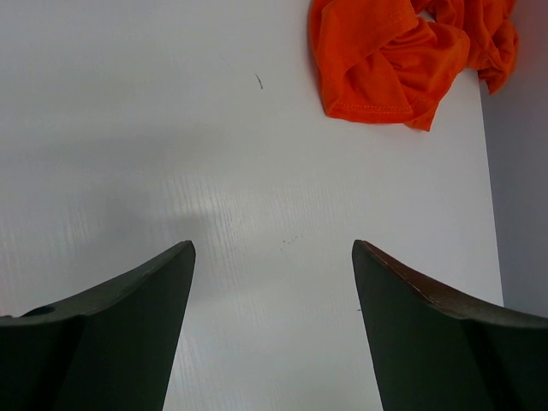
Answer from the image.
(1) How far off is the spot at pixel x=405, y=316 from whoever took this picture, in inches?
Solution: About 3.6 inches.
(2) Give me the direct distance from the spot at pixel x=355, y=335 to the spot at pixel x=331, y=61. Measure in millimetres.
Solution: About 265 millimetres.
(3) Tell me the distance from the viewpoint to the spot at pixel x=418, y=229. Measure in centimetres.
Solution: About 37.1 centimetres.
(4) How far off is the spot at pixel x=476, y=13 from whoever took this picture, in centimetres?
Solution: About 35.5 centimetres.
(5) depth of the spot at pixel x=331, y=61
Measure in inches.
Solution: About 11.8 inches.
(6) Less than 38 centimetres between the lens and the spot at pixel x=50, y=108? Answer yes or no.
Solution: Yes.
